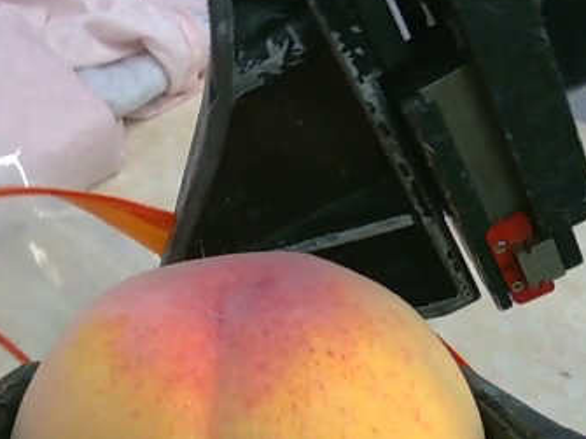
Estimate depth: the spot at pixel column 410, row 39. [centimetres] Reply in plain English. The range from the camera to the spot at pixel column 410, row 39 is 11.3 cm.
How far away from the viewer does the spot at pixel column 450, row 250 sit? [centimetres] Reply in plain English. The z-distance from the camera to the spot at pixel column 450, row 250 is 13.3 cm.
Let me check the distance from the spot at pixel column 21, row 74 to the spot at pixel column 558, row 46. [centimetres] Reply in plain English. The actual distance between the spot at pixel column 21, row 74 and the spot at pixel column 558, row 46 is close to 38.6 cm.
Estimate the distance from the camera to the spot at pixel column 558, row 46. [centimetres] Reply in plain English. Relative to the camera, the spot at pixel column 558, row 46 sits at a depth of 11.5 cm.
